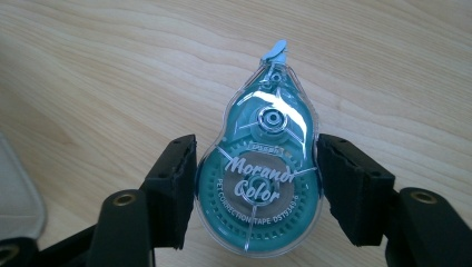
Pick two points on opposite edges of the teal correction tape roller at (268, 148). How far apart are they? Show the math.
Actual size ≈ 4.2 cm
Endpoints: (205, 153), (315, 145)
Apparent size = √((315 - 205)² + (153 - 145)²) = 110 px
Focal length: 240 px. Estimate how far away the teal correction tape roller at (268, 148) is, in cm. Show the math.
Distance = focal length × actual size / apparent size = 240 × 4.2 / 110 = 9.2 cm
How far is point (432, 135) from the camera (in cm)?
16.8
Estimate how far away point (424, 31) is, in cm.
19.4
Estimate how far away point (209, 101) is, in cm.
18.6
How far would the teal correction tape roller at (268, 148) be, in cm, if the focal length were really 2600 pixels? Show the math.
Distance = focal length × actual size / apparent size = 2600 × 4.2 / 110 = 99.3 cm
